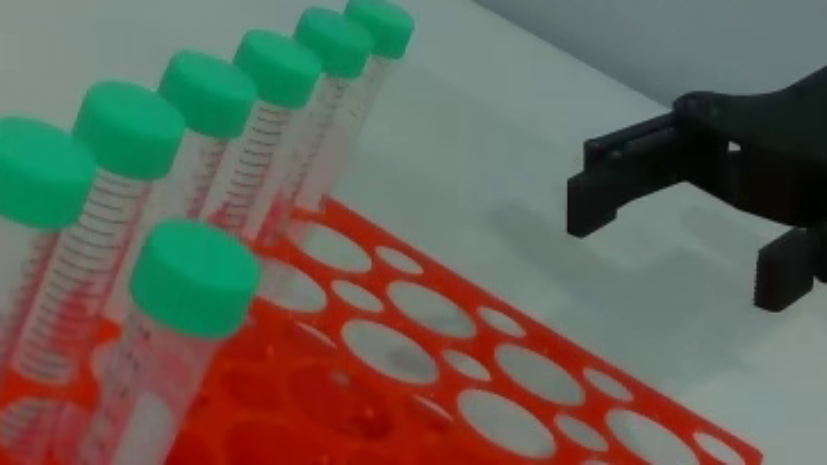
To be in the horizontal centre of the wrist-camera image, the cap at (199, 276) would need to be nudged to the right.
The cap at (199, 276), when compared with the test tube at (30, 174) in the photo, sits on the right.
The cap at (199, 276) is the target; the vertical direction the test tube at (30, 174) needs to travel in the image is down.
